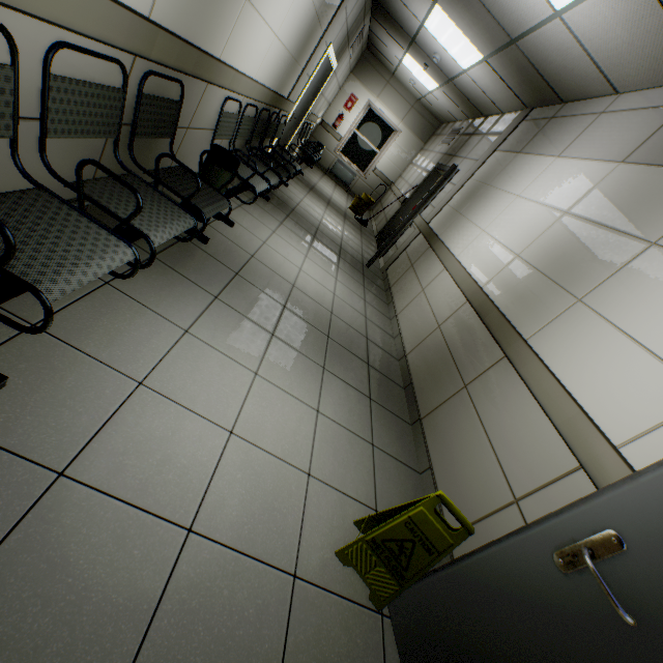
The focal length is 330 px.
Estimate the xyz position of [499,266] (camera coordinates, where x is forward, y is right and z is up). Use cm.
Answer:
(329, 167, 64)

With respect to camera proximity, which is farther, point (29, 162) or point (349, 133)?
point (349, 133)

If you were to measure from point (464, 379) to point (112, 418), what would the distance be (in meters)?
2.46

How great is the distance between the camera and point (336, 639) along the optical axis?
136 centimetres

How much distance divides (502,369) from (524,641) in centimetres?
169

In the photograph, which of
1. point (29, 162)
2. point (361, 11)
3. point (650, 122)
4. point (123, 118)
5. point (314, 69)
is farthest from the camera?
point (361, 11)

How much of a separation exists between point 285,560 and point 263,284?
2.20 meters

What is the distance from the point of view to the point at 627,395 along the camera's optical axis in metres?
1.71

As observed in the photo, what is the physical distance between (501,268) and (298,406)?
242cm

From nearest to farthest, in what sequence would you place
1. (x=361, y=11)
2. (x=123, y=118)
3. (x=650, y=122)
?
1. (x=123, y=118)
2. (x=650, y=122)
3. (x=361, y=11)

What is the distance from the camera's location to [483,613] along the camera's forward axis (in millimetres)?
1260

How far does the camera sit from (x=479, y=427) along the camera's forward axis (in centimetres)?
237

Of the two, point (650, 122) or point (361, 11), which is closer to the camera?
point (650, 122)

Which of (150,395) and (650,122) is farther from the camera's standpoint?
(650,122)

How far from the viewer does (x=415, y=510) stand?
4.87ft

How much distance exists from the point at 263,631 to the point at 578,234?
10.6 feet

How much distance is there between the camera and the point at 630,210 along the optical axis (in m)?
2.36

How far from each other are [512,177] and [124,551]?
5.04 metres

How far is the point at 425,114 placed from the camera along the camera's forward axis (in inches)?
397

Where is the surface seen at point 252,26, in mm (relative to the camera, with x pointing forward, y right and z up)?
(2697, -645, 2482)

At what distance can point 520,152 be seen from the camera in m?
4.40

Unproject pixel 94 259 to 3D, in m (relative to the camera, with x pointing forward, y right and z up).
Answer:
(1.32, -0.94, 0.29)

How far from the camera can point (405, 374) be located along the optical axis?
354cm
